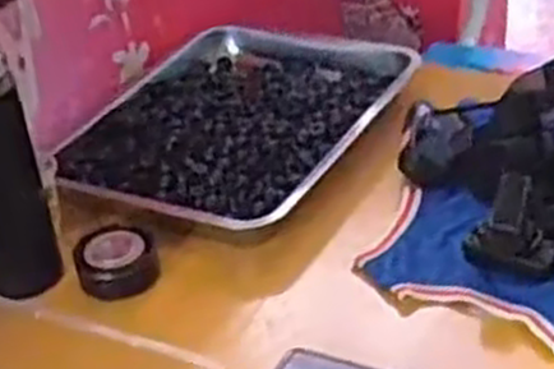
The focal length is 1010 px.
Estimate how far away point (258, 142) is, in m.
0.978
